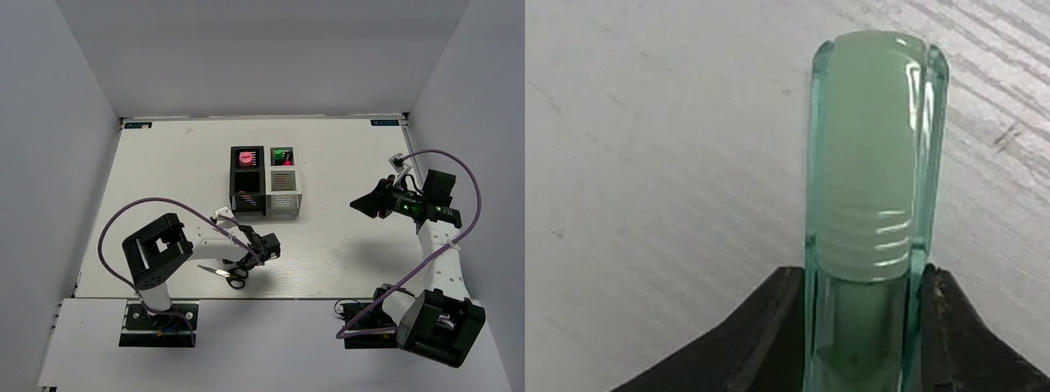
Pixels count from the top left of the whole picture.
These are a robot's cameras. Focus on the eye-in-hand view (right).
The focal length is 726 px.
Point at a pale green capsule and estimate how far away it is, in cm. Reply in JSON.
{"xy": [872, 147], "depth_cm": 14.4}
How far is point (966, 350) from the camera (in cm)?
9.7
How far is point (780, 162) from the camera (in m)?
0.155
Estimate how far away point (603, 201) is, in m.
0.157
